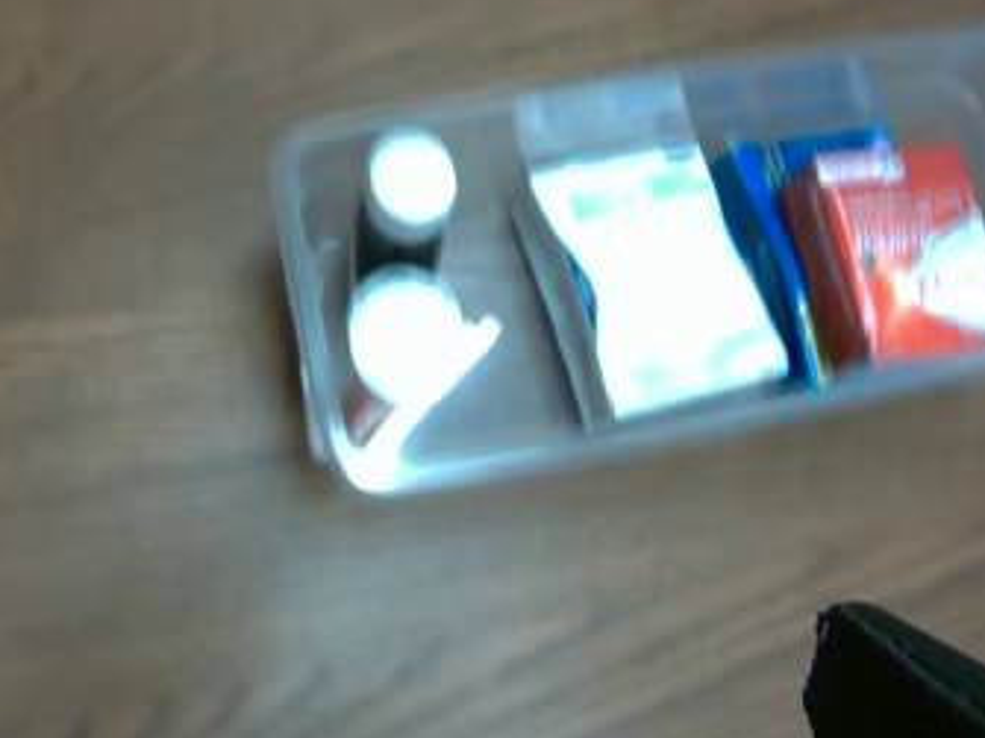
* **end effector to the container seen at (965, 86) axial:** 32.7 centimeters.
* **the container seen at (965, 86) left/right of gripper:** Right.
